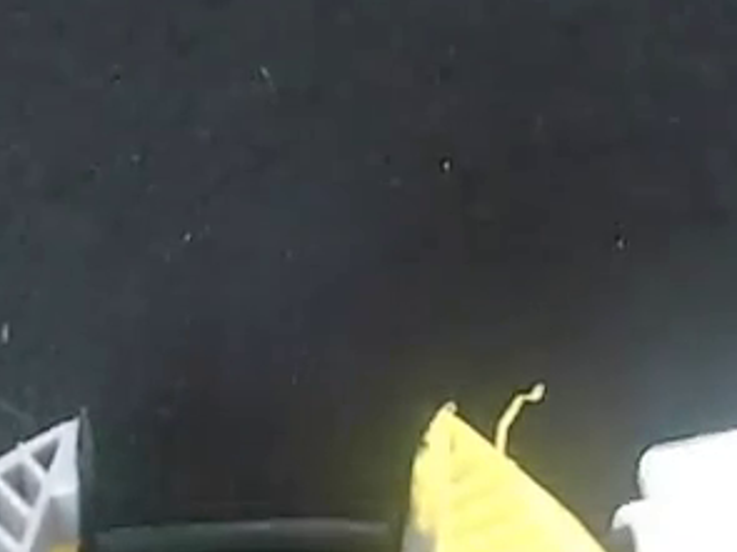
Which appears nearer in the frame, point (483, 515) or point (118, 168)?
point (483, 515)

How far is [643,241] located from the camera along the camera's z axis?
0.687 ft

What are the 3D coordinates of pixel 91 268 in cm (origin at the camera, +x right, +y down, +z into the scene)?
(-4.4, -0.1, 17.8)

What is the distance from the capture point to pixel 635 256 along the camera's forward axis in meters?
0.208

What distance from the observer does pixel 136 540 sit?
0.166 m

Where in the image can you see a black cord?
(246,538)

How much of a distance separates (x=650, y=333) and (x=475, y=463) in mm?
84

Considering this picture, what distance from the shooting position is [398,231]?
7.73 inches

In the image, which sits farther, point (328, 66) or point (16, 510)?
point (328, 66)

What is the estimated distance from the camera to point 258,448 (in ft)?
0.579

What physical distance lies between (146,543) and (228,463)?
0.058 feet

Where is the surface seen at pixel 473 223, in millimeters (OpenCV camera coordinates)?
(18, -9, 201)

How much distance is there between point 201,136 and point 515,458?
0.074 m

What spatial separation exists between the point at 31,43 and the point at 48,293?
0.045 metres

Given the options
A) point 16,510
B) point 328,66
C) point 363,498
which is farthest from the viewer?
point 328,66

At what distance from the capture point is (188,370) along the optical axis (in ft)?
0.582

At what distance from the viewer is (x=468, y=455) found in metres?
0.130

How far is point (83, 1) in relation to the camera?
0.194 meters
